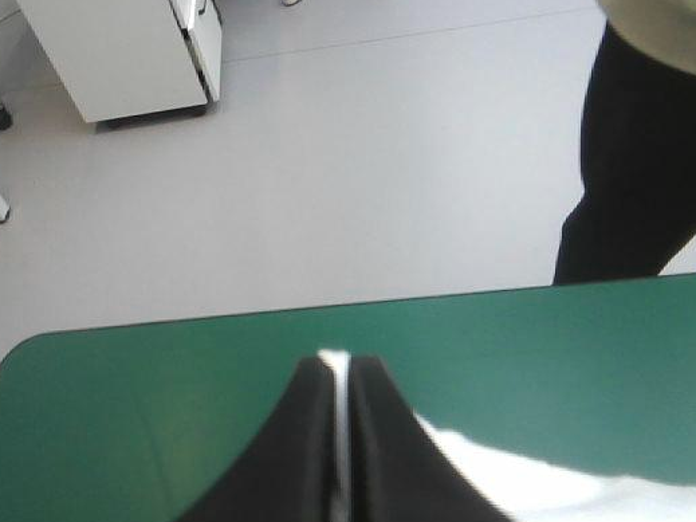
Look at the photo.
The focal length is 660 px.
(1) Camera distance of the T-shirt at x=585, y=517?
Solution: Around 36.5 cm.
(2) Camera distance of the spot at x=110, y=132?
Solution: Around 209.8 cm.
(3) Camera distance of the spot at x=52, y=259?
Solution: Around 175.5 cm.
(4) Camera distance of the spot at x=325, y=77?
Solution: Around 210.6 cm.
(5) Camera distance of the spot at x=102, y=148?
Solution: Around 205.1 cm.
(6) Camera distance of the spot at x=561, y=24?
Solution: Around 207.8 cm.
